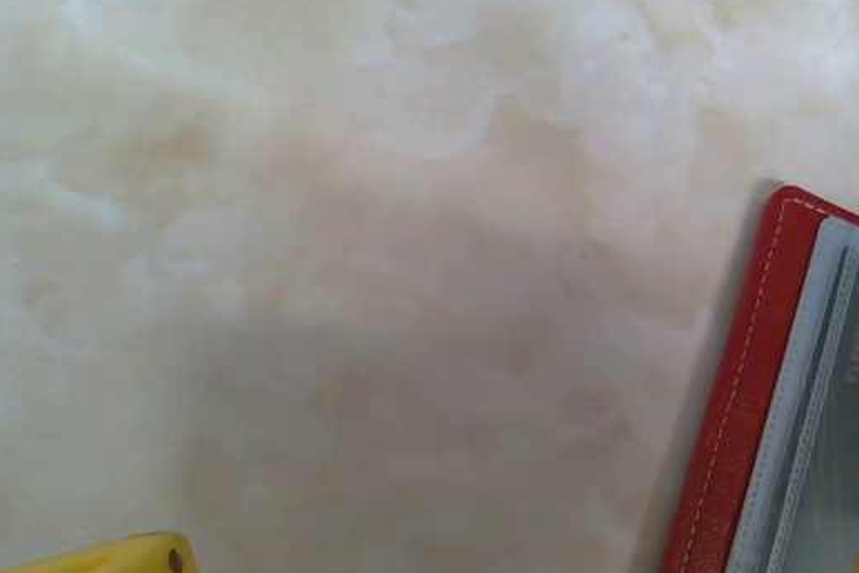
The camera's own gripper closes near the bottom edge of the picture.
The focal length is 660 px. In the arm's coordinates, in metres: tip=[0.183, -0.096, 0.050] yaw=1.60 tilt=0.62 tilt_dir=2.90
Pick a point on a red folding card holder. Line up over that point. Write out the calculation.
Red folding card holder: at (724, 455)
Going straight down, the gripper lands at: (486, 526)
Offset right in the image ~ 0.048 m
Offset up in the image ~ 0.015 m
Image right, in the arm's axes = (cos(yaw), sin(yaw)) = (cos(1.60), sin(1.60)) = (-0.029, 1.000)
Image up, in the arm's axes = (-sin(yaw), cos(yaw)) = (-1.000, -0.029)
Move = offset right * image right + offset up * image up = 0.048 * (-0.029, 1.000) + 0.015 * (-1.000, -0.029) = (-0.016, 0.048) m
Target = tip + move = (0.183, -0.096) + (-0.016, 0.048) = (0.167, -0.048) m
Distance to move = sqrt((-0.016)**2 + 0.048**2) = 0.051 m
Lined up before moving (within 0.02 m)? 0.051 >= 0.02, so no
